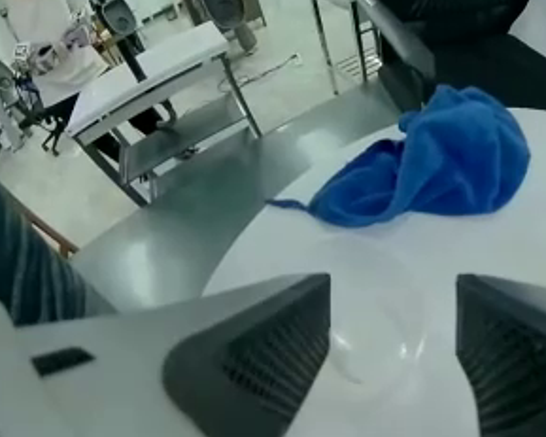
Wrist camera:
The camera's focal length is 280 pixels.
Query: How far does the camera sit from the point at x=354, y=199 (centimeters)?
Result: 21.9 cm
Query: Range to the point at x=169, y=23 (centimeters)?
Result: 437.9 cm
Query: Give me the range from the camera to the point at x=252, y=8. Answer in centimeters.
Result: 269.2 cm
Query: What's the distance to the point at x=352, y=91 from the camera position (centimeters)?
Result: 137.5 cm
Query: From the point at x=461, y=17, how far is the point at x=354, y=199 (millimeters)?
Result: 700 mm
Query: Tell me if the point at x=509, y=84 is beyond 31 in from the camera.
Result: no
